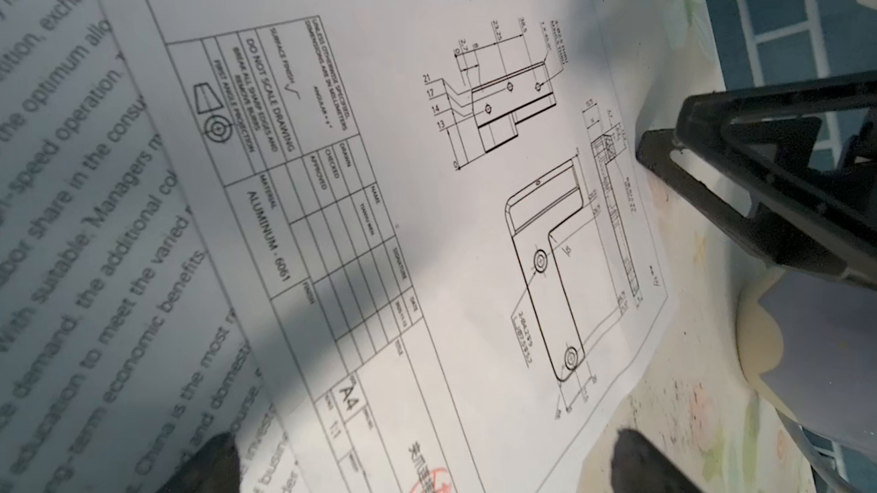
> What's the sideways correction so the jaws line up with the white cup at [827, 364]? Give it in millimetres. Positive means right.
245
> Fingertips to the diagram sheet at [423, 101], what's the distance? Give it in millimetres.
88
> Would a 80mm advance of the TCP along its approach vector fall short of the white cup at [827, 364]?
yep
